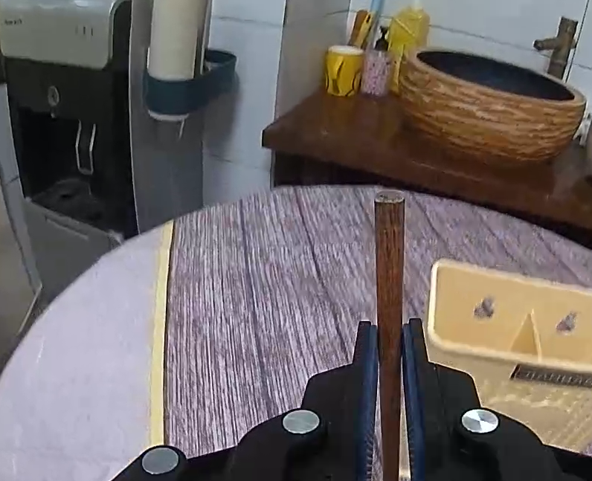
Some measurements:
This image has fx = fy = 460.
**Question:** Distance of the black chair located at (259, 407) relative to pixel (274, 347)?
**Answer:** Not found

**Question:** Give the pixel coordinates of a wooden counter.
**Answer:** (358, 142)

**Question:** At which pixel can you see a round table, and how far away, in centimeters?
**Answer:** (268, 299), 44.3 cm

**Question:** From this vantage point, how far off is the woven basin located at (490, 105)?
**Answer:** 67.1 cm

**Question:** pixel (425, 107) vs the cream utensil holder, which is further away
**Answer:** Pixel (425, 107)

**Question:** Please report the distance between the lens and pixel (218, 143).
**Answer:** 95.2 cm

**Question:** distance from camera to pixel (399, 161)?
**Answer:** 75.0 cm

